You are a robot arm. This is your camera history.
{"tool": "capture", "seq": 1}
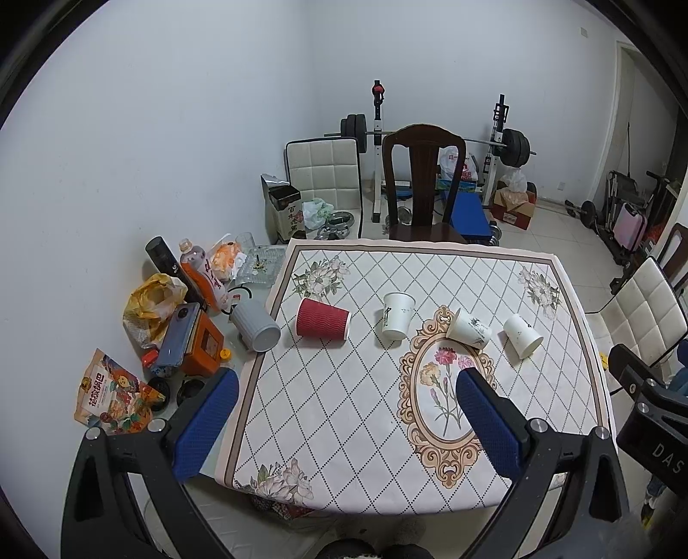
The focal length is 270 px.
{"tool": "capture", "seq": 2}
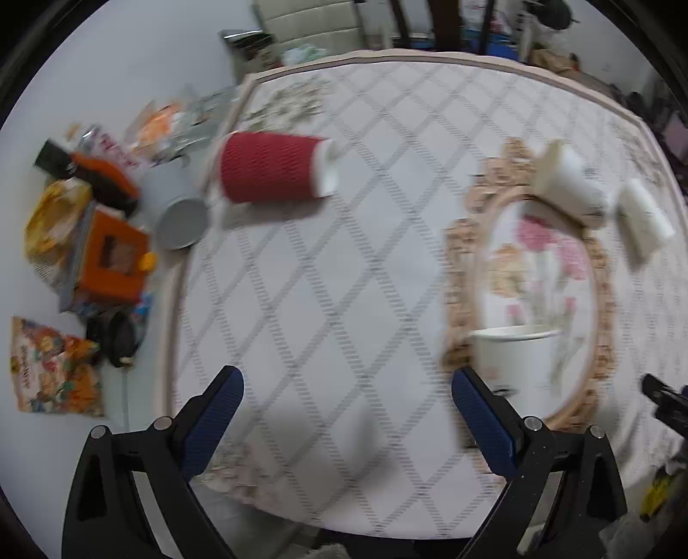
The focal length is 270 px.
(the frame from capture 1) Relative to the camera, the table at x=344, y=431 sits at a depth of 45.5 cm.
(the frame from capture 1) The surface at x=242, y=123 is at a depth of 84.8 cm.
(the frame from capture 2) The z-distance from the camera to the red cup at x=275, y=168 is 23.2 cm.
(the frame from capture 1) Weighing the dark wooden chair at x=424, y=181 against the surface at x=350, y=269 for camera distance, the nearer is the surface at x=350, y=269.
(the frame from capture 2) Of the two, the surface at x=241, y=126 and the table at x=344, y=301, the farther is the surface at x=241, y=126.
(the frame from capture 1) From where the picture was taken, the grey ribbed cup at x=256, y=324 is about 54.1 cm away.
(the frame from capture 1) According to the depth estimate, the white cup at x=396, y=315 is 55.0 cm from the camera.
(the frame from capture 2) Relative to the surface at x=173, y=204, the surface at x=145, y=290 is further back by 7.9 cm.
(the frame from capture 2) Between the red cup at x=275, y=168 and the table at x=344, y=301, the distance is 14.8 cm.
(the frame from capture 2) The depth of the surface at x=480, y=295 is 22.8 cm.
